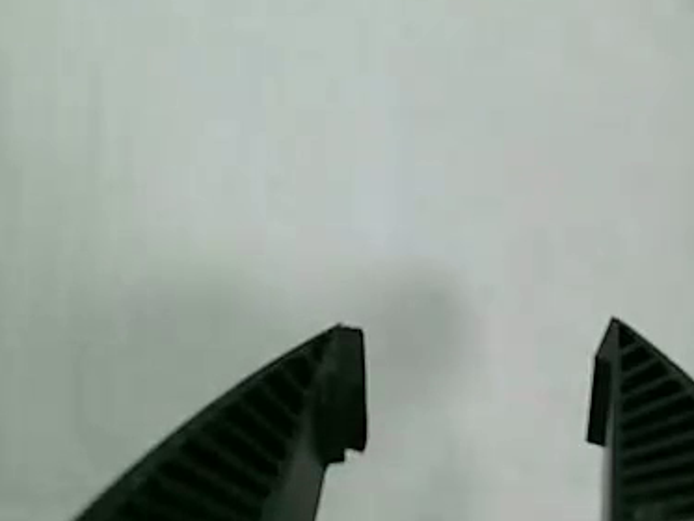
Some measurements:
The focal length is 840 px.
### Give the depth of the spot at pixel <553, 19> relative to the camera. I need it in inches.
Approx. 6.8 inches.

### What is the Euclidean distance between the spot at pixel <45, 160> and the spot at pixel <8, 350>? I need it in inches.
Approx. 1.6 inches.

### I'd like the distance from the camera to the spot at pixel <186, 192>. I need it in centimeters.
Approx. 17.6 centimeters.

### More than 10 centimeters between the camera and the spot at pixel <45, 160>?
Yes.

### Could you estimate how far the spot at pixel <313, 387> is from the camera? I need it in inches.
Approx. 4.5 inches.

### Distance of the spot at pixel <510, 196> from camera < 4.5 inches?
No.

